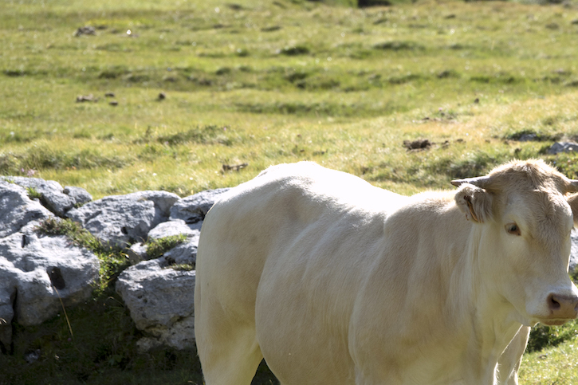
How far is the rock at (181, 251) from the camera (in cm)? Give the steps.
Opposite edges: (163, 255), (196, 255)
Physical size ≈ 14.5 cm
Size in the image = 196 - 163 = 33 px
Focal length ≈ 7050 px
Depth = focal length · physical size / size in the image = 7050 · 14.5 / 33 = 3097.7 cm
